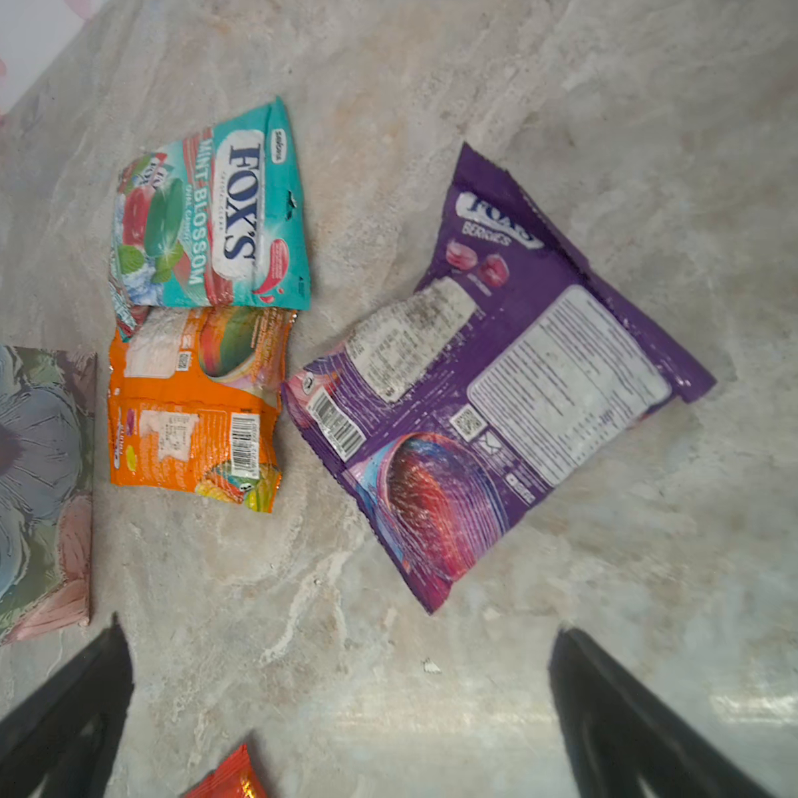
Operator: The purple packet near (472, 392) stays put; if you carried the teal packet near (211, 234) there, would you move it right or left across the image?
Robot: Right
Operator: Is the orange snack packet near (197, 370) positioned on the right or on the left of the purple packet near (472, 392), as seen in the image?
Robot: Left
